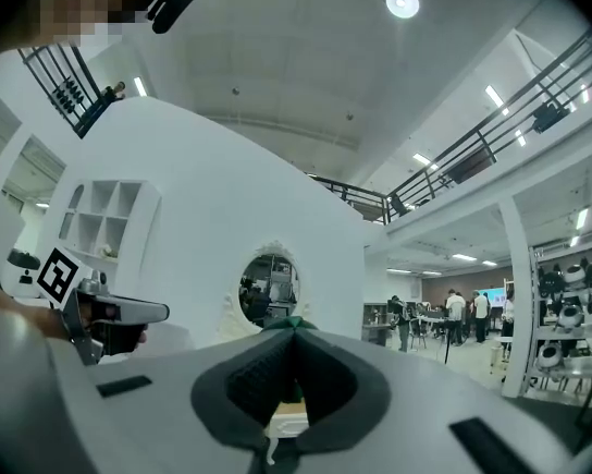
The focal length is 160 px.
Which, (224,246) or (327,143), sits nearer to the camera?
(224,246)

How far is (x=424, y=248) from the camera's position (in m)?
3.454

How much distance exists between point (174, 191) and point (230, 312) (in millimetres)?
1118

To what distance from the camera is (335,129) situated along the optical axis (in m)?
4.262

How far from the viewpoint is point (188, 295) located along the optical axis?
3.380 feet

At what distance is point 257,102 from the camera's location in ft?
12.336

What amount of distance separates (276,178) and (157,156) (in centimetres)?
124.2

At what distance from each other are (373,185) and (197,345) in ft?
20.253

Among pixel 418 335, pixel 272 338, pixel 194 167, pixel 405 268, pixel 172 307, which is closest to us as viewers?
pixel 272 338

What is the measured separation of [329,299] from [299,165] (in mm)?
5368

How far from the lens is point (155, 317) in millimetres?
169

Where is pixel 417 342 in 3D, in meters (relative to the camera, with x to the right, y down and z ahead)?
(3.313, 2.809, 3.329)

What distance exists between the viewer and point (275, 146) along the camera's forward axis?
5060 millimetres

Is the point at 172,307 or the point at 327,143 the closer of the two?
the point at 172,307

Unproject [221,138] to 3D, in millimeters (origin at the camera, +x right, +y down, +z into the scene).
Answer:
(-754, -1010, 1471)

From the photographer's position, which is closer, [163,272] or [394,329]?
[163,272]

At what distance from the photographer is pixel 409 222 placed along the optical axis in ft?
9.188

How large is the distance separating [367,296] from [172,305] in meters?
4.239

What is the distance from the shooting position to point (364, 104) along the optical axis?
3.319 m

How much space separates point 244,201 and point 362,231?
3.679 feet

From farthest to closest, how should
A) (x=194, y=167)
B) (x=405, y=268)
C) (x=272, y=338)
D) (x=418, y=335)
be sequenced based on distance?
1. (x=405, y=268)
2. (x=418, y=335)
3. (x=194, y=167)
4. (x=272, y=338)

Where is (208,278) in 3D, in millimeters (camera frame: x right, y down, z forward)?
(-644, 298, 1095)

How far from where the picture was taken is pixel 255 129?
453.2cm
